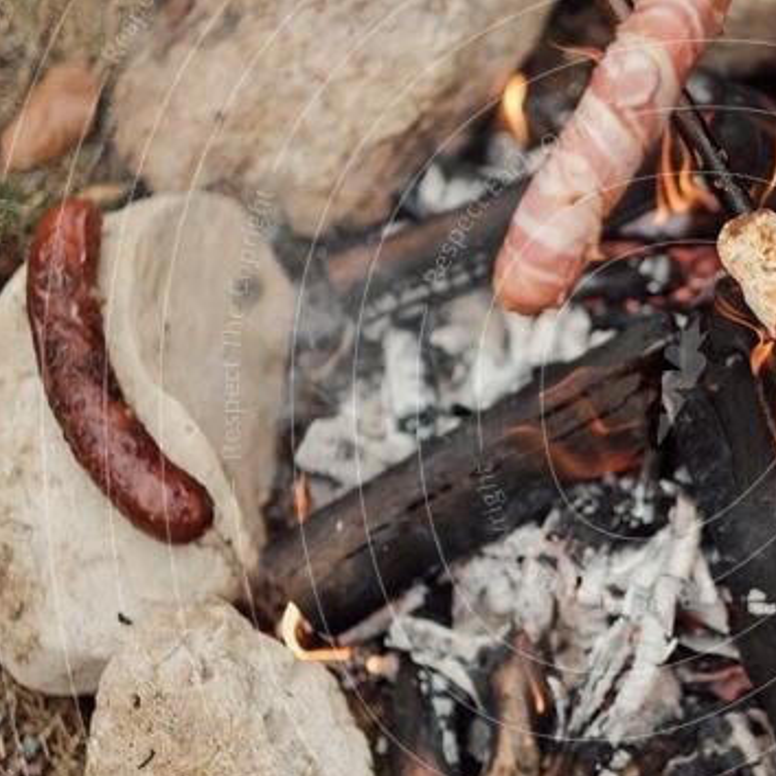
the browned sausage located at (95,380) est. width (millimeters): 32
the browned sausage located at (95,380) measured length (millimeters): 155
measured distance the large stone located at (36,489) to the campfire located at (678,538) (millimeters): 292
